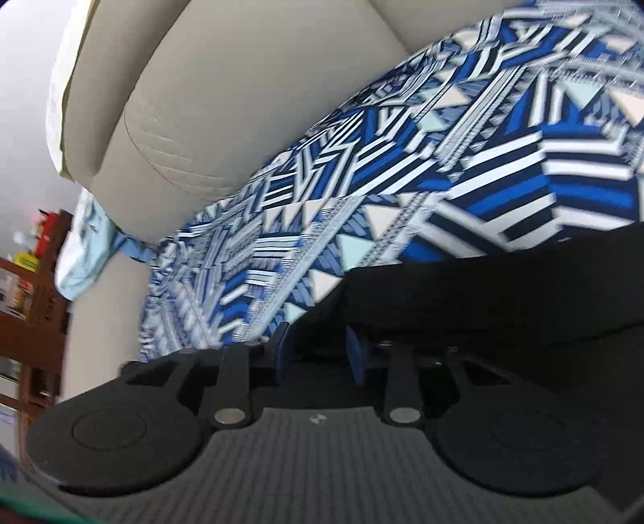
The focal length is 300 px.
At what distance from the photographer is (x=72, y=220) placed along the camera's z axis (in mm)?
1074

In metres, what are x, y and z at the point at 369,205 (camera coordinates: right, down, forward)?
(0.036, -0.035, 0.203)

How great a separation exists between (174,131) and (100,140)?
0.771 ft

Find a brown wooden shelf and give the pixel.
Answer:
(36, 315)

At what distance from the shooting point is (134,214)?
0.575 metres

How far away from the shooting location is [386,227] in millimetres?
184

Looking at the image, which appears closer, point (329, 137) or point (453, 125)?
point (453, 125)

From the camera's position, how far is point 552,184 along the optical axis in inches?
4.55

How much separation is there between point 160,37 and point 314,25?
230 millimetres

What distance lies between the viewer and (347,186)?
0.234m

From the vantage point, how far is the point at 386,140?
0.230 m

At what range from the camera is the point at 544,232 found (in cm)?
11.3

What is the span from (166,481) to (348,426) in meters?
0.036

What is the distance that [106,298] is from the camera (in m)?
0.562

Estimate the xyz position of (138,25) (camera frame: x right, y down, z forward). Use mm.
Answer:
(-255, -331, 280)

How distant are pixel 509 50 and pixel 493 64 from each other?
2.5cm

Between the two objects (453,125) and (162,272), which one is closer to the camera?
(453,125)

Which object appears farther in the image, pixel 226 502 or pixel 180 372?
pixel 180 372
